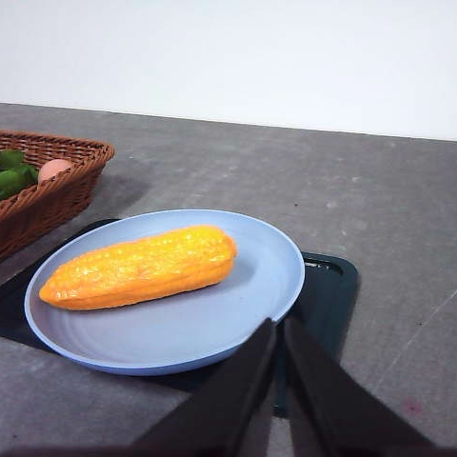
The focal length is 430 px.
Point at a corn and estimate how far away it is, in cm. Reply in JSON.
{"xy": [178, 261], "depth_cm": 30.8}
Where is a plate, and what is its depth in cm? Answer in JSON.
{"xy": [188, 330], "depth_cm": 29.9}
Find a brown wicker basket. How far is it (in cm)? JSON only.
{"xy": [2, 228], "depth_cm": 35.9}
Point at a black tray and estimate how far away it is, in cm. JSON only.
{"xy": [322, 307], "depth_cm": 32.7}
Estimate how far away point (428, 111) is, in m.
0.649
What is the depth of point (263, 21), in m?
0.649
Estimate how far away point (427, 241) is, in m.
0.415
